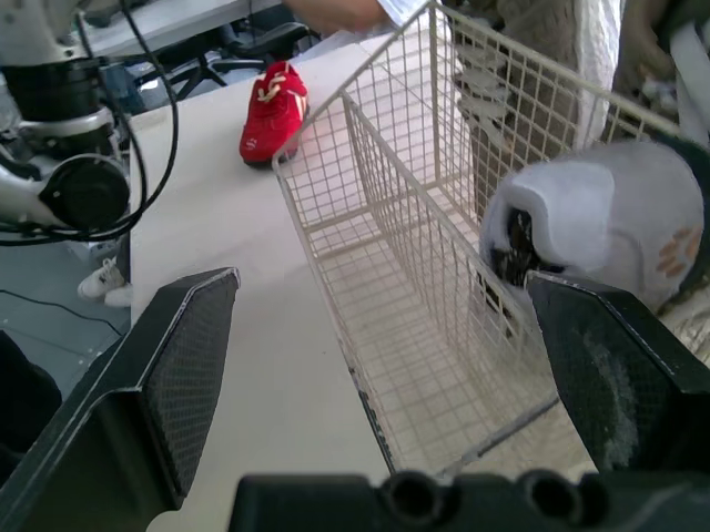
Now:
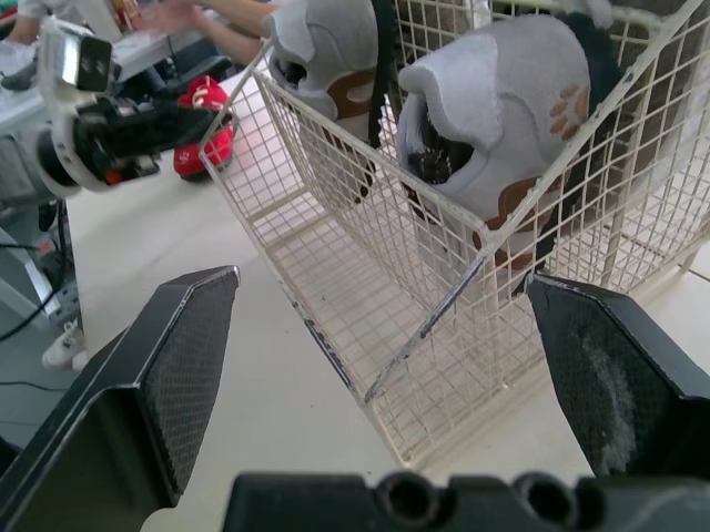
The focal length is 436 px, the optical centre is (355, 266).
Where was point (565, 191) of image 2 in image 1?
hidden
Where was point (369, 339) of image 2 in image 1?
[401, 377]
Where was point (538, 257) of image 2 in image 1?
hidden
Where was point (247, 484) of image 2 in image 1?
on the gripper
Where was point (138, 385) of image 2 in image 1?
on the gripper
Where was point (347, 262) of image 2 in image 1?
[392, 290]
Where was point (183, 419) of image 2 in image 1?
on the gripper
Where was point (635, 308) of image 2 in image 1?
on the gripper
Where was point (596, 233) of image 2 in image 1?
hidden
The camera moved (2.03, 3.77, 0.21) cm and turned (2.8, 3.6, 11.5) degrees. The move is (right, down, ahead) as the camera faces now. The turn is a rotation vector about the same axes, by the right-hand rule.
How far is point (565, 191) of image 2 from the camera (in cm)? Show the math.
Same point in image 1: hidden, so can't triangulate
Depth ~ 15.9 cm
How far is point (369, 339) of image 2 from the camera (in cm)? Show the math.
Same point in image 1: (401, 377)
Lens distortion: small
With the camera's turn undone = (401, 377) rotated by (-2.8, -3.6, -11.5) degrees = (397, 390)
Disparity in y = 390 - 339 = 51 px
Pixels from centre = 390 - 266 = 124 px
Depth = (focal length * move down - pixels from centre * move ahead) / disparity = (436 * 3.77 - 124 * 0.21) / 51 = (1643.72 - 26.04) / 51 = 1617.68 / 51 = 31.7 cm
